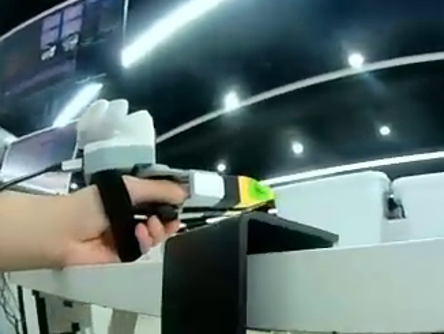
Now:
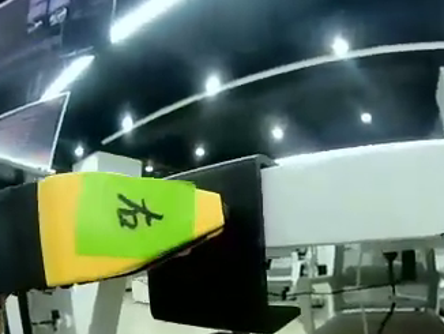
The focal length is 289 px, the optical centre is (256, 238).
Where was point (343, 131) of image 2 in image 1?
[363, 144]
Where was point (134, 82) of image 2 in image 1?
[150, 101]
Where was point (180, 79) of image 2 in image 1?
[198, 96]
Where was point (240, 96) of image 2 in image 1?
[259, 111]
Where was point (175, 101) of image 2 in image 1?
[192, 118]
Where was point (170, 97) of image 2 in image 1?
[188, 114]
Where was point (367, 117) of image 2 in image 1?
[385, 130]
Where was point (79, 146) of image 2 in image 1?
hidden
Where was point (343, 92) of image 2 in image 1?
[362, 105]
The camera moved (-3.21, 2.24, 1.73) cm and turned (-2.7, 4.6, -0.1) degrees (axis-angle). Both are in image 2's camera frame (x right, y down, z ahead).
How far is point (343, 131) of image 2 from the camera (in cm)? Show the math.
Match in image 1: (363, 144)
Lens distortion: too large to triangulate
Estimated depth: about 443.2 cm
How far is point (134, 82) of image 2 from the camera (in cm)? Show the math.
Match in image 1: (150, 101)
Lens distortion: too large to triangulate
Estimated depth: about 303.0 cm
